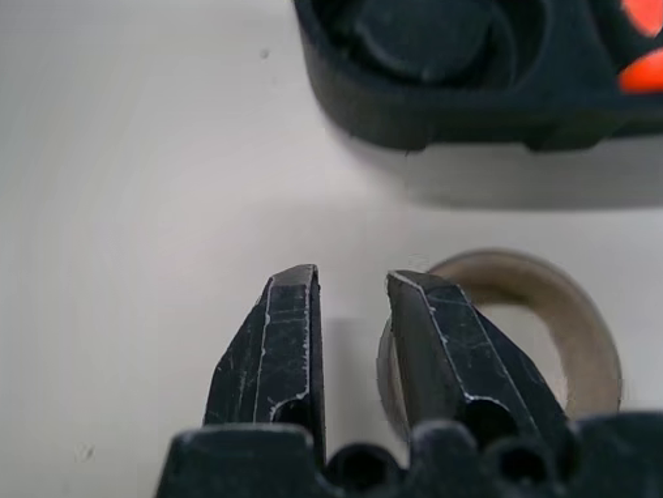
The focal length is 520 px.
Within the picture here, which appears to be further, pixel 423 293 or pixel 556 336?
pixel 556 336

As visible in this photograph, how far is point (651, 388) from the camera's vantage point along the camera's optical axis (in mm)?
125

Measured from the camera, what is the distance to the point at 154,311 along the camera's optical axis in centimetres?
12.6

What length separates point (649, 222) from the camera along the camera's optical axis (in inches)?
5.56

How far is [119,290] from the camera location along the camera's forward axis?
5.01 inches

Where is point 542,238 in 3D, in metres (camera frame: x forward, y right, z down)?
(0.137, 0.055, -0.003)

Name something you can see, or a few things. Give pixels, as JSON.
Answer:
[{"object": "small greyish tape ring", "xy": [522, 333]}]

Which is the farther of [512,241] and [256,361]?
[512,241]

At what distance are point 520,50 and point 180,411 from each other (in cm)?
12.4

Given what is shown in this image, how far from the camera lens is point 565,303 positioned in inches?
5.00

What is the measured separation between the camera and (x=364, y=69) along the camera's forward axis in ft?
0.448

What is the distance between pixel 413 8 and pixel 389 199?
5.2cm

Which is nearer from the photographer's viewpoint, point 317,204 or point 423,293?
point 423,293

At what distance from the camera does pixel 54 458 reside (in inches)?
4.46

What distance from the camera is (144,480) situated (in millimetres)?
113

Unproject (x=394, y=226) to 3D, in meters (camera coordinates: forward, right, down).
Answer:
(0.137, 0.017, -0.006)

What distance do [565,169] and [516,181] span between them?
0.60 inches

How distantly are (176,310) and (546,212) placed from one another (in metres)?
0.100
